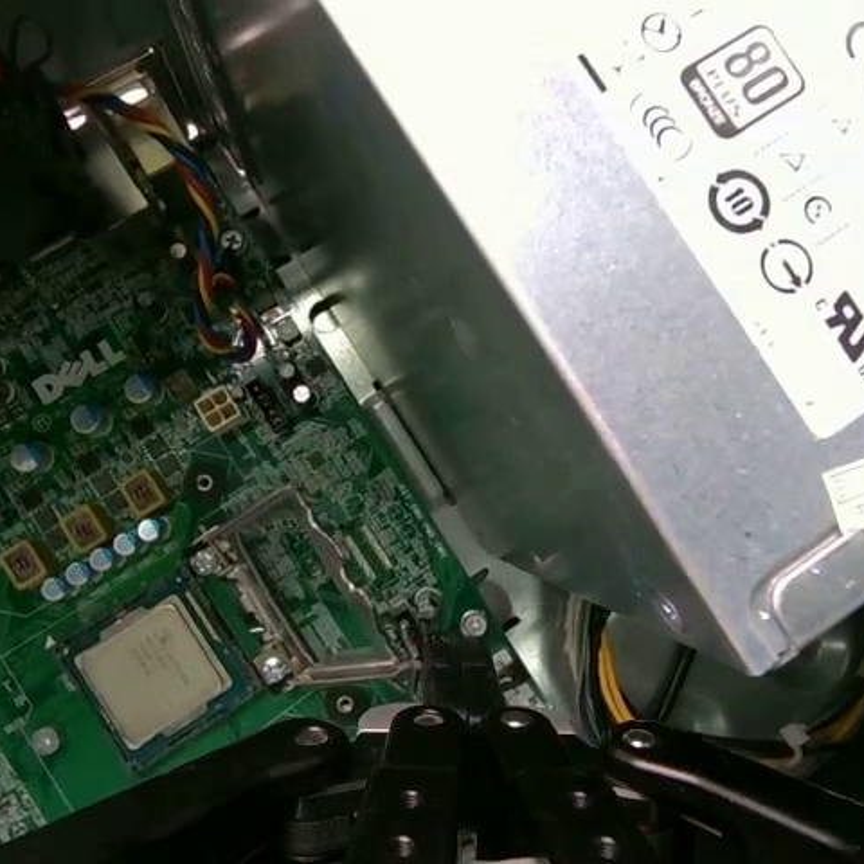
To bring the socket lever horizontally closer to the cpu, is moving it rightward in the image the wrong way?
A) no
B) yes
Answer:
B) yes
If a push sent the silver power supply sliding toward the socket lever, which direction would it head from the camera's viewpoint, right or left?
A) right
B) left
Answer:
B) left
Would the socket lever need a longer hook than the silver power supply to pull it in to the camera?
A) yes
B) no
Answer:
A) yes
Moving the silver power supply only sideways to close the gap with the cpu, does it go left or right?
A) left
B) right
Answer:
A) left
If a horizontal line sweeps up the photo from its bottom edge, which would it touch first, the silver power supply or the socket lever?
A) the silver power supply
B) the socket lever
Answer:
B) the socket lever
